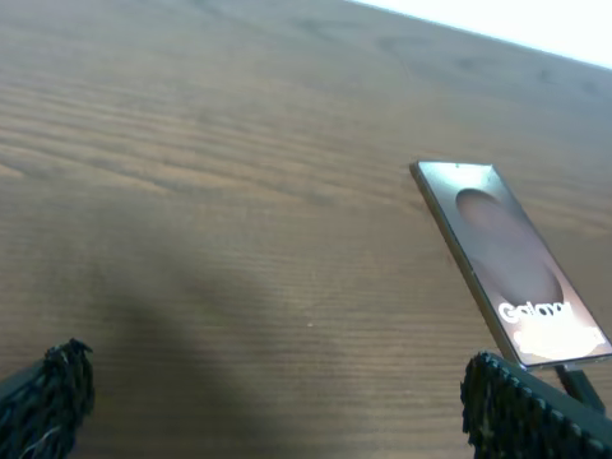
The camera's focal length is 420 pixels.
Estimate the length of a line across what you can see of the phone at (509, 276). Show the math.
Physical span ≈ 15.8 cm
Edges: (434, 162), (566, 362)
Apparent span = √((566 - 434)² + (362 - 162)²) = 240 px
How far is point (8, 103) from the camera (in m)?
0.240
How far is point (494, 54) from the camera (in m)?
0.528
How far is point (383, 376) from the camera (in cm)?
20.7
